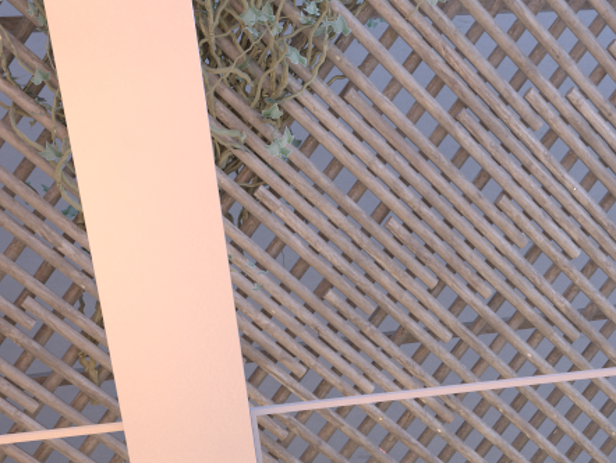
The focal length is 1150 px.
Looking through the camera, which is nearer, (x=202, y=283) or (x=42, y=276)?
(x=202, y=283)

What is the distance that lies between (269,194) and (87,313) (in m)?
1.56

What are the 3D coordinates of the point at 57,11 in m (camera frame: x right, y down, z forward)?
(-0.25, -0.20, 1.38)

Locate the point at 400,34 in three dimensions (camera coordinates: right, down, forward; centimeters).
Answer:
(23, -44, 308)

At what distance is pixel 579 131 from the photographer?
126 inches

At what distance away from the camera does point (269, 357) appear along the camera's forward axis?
122 inches

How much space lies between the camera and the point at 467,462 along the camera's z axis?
323 centimetres

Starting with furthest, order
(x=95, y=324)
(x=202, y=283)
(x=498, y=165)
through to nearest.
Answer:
(x=498, y=165)
(x=95, y=324)
(x=202, y=283)

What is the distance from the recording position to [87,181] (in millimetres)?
1389

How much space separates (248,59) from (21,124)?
5.12ft

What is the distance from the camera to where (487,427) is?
317 centimetres

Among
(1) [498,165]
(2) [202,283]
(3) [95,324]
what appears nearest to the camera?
(2) [202,283]

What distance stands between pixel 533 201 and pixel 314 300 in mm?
638

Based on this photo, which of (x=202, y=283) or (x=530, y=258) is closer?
(x=202, y=283)

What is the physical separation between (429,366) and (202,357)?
3.16 metres

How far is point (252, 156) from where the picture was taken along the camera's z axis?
9.89ft

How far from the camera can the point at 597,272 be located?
14.9 ft

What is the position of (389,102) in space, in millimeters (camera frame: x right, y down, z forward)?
(206, -293, 3081)

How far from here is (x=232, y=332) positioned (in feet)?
4.64

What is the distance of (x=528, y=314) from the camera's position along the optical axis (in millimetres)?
3179

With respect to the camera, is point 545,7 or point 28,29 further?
point 545,7

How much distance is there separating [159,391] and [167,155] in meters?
0.26

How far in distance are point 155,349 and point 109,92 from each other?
27cm
